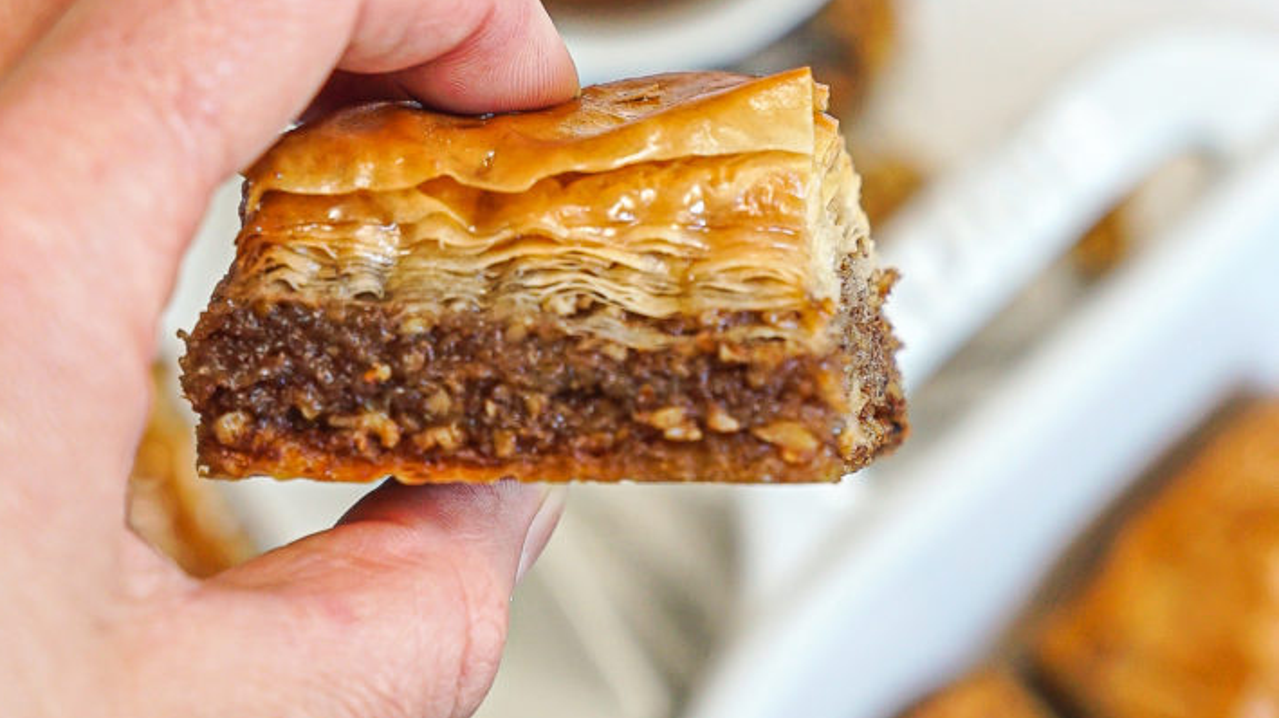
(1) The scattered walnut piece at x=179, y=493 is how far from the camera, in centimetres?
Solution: It's 35.9 centimetres away.
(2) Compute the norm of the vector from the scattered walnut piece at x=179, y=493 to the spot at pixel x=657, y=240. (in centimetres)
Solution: The distance is about 13.2 centimetres.
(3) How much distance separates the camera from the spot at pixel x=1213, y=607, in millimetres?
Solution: Depth: 365 millimetres.
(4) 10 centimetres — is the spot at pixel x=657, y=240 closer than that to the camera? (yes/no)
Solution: No.
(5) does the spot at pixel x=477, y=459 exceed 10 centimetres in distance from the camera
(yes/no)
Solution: Yes.
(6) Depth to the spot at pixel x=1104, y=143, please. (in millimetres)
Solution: Maybe 346 millimetres.
